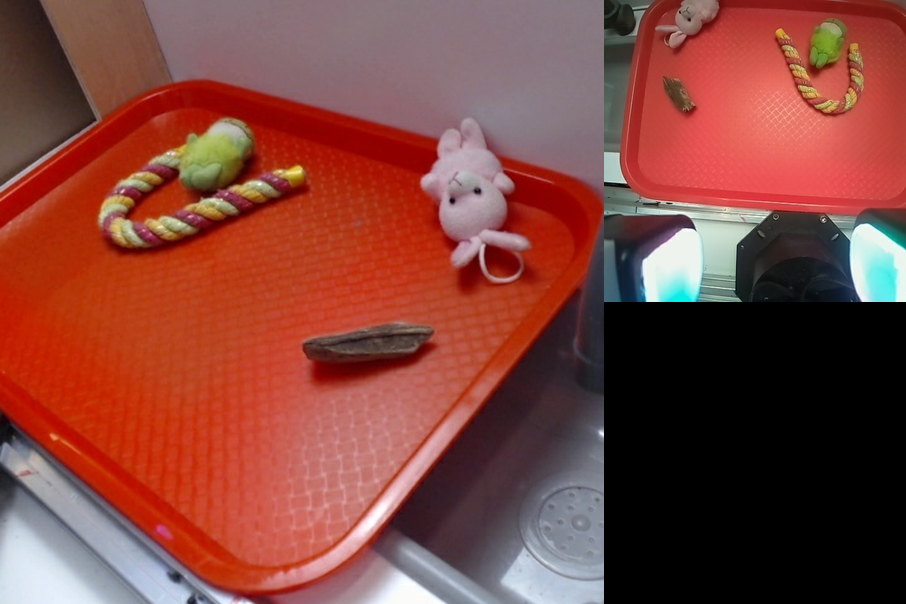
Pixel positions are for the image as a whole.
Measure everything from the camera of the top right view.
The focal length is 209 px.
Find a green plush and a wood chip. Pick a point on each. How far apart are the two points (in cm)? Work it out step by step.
Green plush: pixel (827, 42), depth ≈ 25.8 cm
Wood chip: pixel (679, 94), depth ≈ 27.3 cm
Gap in the image plane ≈ 20.3 cm
Depth gap = 27.3 - 25.8 = 1.5 cm
Straight-line distance = √(gap in the image plane² + depth gap²) = √(20.3² + 1.5²) = 20.4 cm
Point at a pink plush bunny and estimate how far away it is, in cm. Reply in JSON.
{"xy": [689, 16], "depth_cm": 26.8}
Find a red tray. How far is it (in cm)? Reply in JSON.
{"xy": [764, 157], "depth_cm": 27.8}
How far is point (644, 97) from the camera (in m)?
0.29
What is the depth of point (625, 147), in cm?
27.2
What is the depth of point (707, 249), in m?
0.27
